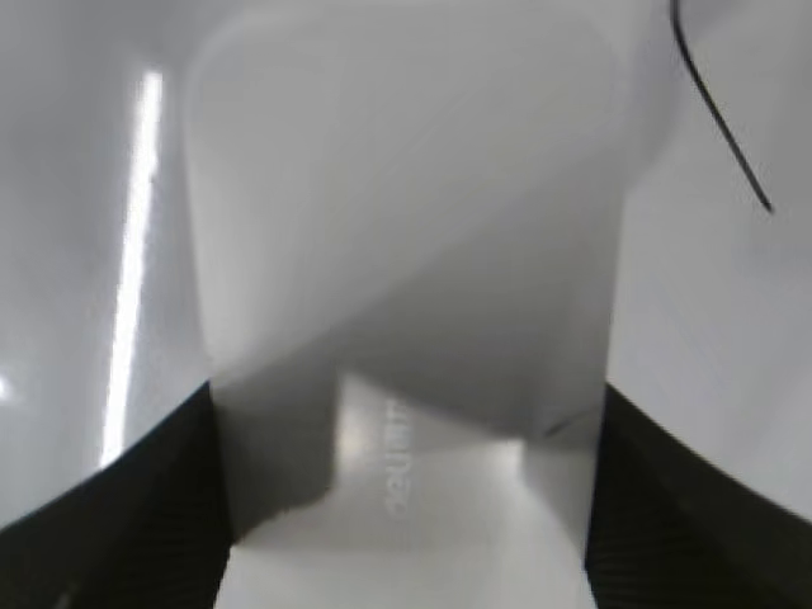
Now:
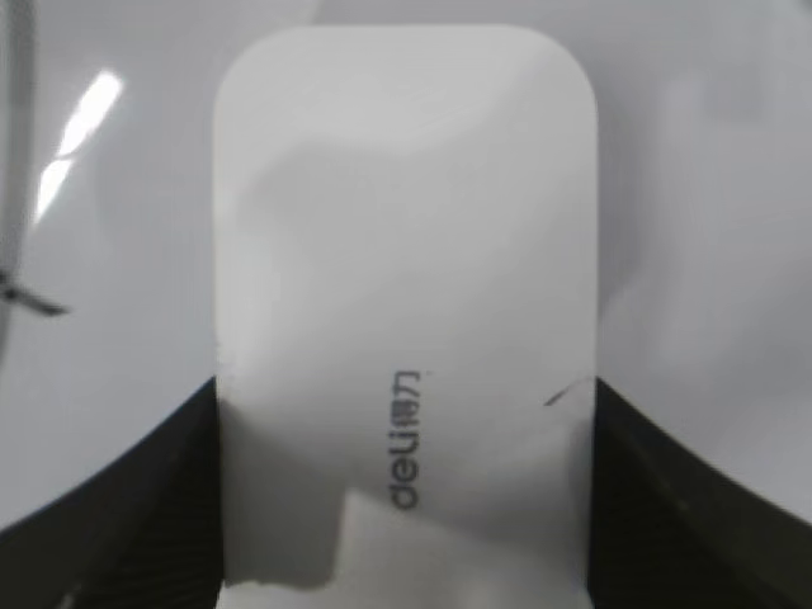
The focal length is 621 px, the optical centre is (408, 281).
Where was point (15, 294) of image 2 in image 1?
out of view
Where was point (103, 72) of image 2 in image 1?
out of view
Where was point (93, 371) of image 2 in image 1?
out of view
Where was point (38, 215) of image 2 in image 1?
out of view
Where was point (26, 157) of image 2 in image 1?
out of view
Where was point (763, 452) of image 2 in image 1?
out of view
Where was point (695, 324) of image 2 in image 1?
out of view
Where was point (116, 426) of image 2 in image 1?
out of view
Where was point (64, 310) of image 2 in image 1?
out of view
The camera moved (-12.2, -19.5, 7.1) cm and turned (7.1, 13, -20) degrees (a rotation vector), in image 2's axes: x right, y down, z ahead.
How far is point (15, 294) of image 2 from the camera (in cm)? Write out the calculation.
Same point in image 1: out of view, so can't triangulate
Depth ≈ 13.5 cm
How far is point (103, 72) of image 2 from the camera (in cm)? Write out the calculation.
Same point in image 1: out of view, so can't triangulate
Depth ≈ 12.7 cm
